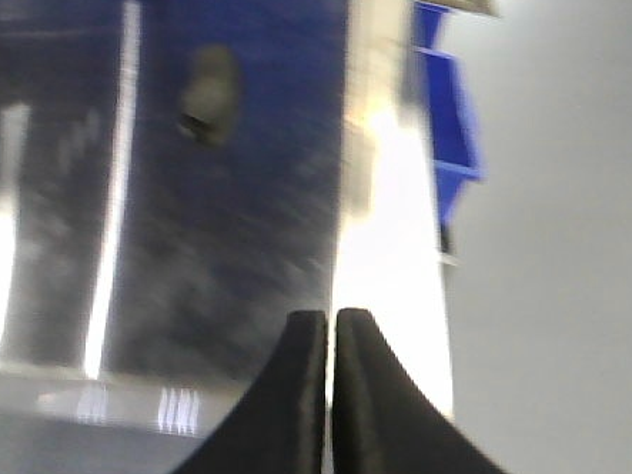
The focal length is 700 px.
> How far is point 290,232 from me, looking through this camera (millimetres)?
364mm.
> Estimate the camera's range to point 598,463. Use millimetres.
1188mm.
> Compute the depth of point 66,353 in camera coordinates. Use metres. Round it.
0.35m.
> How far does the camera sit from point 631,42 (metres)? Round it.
2.15m.
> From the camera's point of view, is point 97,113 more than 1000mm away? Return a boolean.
False
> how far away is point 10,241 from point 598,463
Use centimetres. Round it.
108cm.
